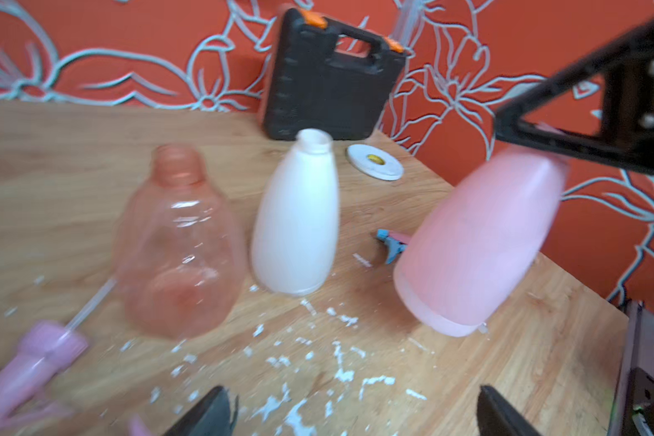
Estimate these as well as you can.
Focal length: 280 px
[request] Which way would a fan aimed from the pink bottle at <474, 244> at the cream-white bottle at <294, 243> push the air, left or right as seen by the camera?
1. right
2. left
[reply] 2
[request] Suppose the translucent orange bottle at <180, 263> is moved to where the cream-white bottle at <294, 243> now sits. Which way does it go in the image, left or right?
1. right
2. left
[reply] 1
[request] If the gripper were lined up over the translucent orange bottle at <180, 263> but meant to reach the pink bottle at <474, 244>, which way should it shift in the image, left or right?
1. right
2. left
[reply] 1
